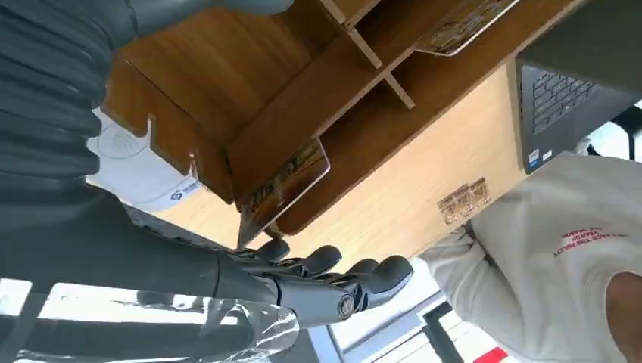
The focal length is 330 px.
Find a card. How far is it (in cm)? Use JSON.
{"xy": [284, 187], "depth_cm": 15.2}
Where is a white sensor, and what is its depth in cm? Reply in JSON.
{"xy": [140, 171], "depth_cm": 24.3}
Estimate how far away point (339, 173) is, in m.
0.18
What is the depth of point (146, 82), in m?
0.18
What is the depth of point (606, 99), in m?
0.47
